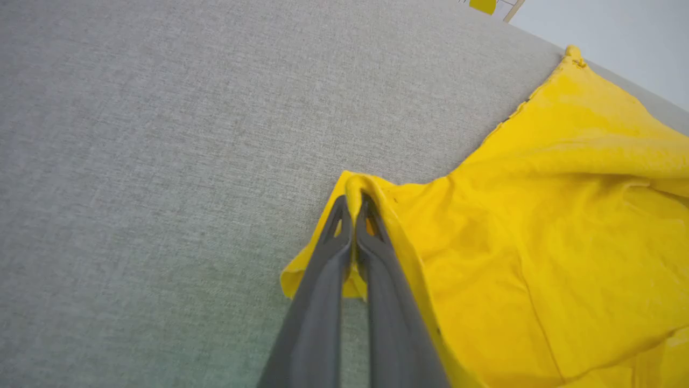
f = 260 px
How far away from the viewer does the garment @ [539, 242] sit in inches?
6.0

Give me the depth of pixel [170, 19]. I need it in inches.
6.5

Compared with pixel [385, 118], is pixel [183, 279] farther from the camera?
No

